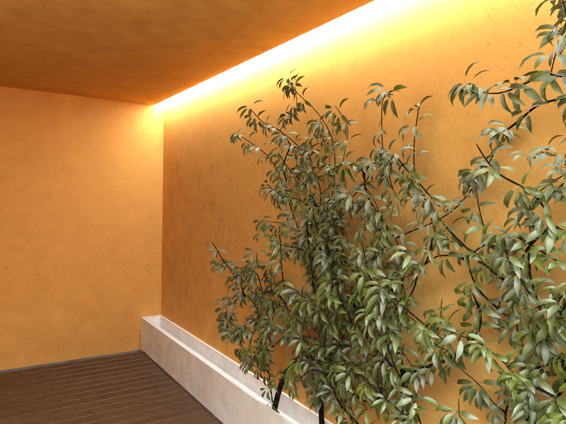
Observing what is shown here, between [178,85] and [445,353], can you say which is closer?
[445,353]

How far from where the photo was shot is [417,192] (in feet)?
7.24

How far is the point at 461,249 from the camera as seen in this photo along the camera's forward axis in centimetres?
240

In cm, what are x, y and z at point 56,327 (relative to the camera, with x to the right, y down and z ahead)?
(-253, 130, 549)

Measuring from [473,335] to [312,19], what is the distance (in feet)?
6.82

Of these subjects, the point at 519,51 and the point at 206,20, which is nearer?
the point at 519,51

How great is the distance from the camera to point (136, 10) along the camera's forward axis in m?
2.95

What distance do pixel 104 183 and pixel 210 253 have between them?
176 cm

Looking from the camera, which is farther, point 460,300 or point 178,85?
point 178,85

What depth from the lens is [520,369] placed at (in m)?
2.03

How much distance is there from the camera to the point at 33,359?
5.37m

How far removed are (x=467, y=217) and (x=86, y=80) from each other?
4.01 metres

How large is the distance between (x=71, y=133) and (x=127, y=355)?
2637 mm

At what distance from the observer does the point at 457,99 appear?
2.42 meters

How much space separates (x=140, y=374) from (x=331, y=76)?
3696 mm

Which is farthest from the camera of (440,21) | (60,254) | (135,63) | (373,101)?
(60,254)

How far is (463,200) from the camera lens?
2.20 meters

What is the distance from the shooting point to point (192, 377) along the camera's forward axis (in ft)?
15.1

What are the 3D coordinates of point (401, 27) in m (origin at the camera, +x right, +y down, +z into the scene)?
(0.66, -1.03, 2.73)

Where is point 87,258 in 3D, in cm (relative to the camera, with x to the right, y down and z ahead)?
(-225, 54, 564)

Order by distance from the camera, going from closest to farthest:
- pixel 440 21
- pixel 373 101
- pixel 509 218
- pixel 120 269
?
pixel 509 218, pixel 440 21, pixel 373 101, pixel 120 269

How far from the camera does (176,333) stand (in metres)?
5.62

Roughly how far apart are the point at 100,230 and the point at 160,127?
4.73 ft
